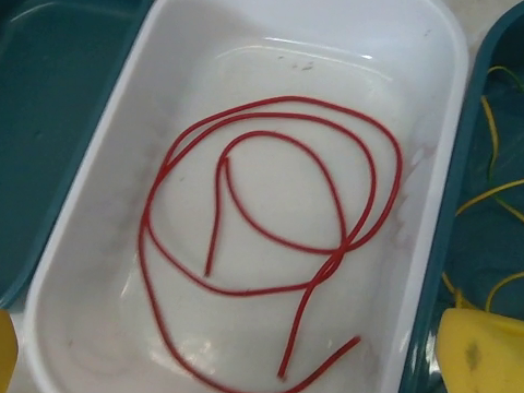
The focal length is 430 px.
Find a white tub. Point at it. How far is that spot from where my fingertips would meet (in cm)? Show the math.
Where the fingertips would meet: pixel (226, 331), depth ~ 9.3 cm
White tub: pixel (247, 28), depth ~ 27.8 cm
Forward = object depth - fingertip depth = 27.8 - 9.3 = 18.5 cm
Right of the fingertips ~ 1.4 cm
Down from the fingertips ~ -12.6 cm
Total distance = sqrt(forward**2 + right**2 + down**2) = sqrt(18.5**2 + 1.4**2 + (-12.6)**2) = 22.4 cm
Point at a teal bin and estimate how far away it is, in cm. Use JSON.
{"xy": [1, 58], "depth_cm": 32.6}
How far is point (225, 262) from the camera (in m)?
0.249
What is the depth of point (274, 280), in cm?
24.1
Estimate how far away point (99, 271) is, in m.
0.241
